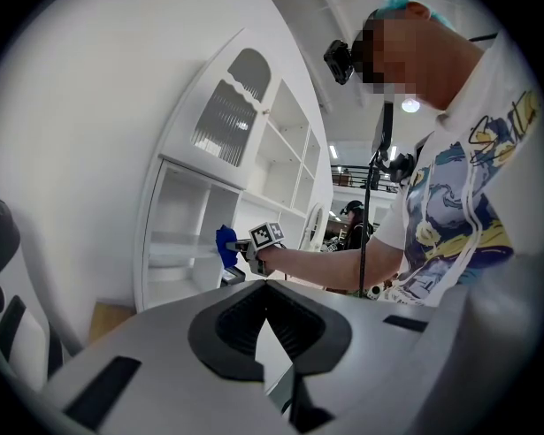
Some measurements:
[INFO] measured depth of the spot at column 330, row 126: 4.24 m
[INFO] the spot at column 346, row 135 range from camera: 4.24 m
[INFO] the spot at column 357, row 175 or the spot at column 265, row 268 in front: the spot at column 265, row 268
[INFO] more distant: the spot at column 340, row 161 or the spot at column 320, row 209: the spot at column 340, row 161
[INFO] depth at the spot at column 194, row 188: 0.56 m
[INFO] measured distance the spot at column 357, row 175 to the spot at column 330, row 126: 2.14 m
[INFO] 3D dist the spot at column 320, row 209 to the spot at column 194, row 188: 1.91 m
